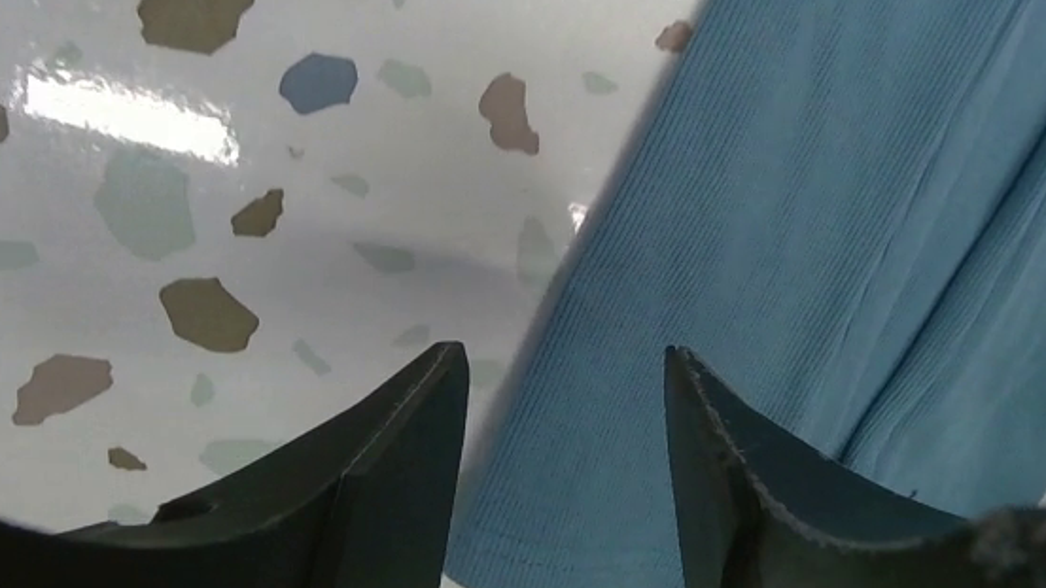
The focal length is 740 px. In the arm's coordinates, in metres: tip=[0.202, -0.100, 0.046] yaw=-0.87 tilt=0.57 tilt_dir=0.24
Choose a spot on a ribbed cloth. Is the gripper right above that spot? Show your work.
Ribbed cloth: at (905, 197)
Going straight down, the gripper lands at: (526, 286)
Error right in the image ≈ 0.108 m
Error up in the image ≈ 0.015 m
Image right, in the arm's axes = (cos(yaw), sin(yaw)) = (cos(-0.87), sin(-0.87)) = (0.645, -0.764)
Image up, in the arm's axes = (-sin(yaw), cos(yaw)) = (0.764, 0.645)
Move = error right * image right + error up * image up = 0.108 * (0.645, -0.764) + 0.015 * (0.764, 0.645) = (0.081, -0.073) m
New position = tip + move = (0.202, -0.100) + (0.081, -0.073) = (0.283, -0.173) m
Length of the move = sqrt(0.081^2 + (-0.073)^2) = 0.109 m
Lined up (within 0.02 m)? 0.109 >= 0.02, so no
